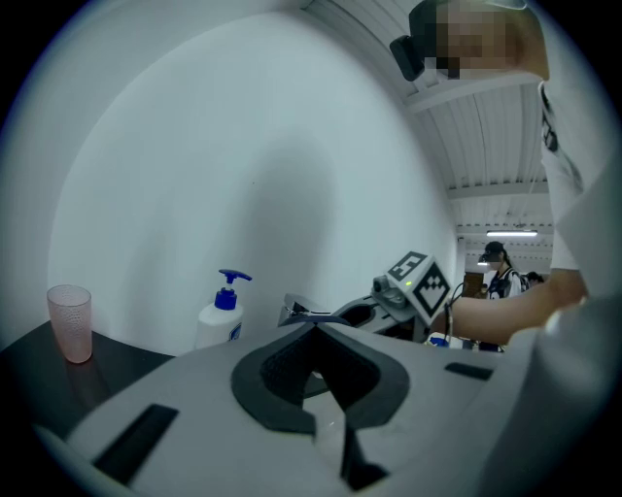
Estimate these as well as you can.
The distance from the camera to the spot at pixel (332, 305) minus the distance to the spot at pixel (204, 327) comes out to 27cm.
From the camera's viewpoint, the farther of the spot at pixel (192, 213) and the spot at pixel (351, 131) is the spot at pixel (351, 131).
The range from the camera to the spot at pixel (294, 308) is 25cm.
Judging by eye, the spot at pixel (332, 155) is 41cm from the camera.
Seen from the camera, the spot at pixel (187, 199) lies at a depth of 21cm.
